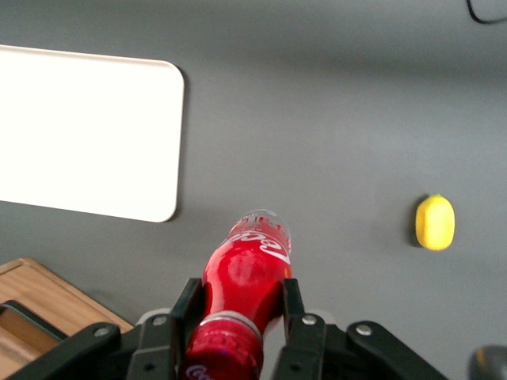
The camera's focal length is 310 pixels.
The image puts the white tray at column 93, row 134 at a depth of 514 mm.
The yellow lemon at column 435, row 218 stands 40 mm high.
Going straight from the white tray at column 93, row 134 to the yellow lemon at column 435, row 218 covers 570 mm.
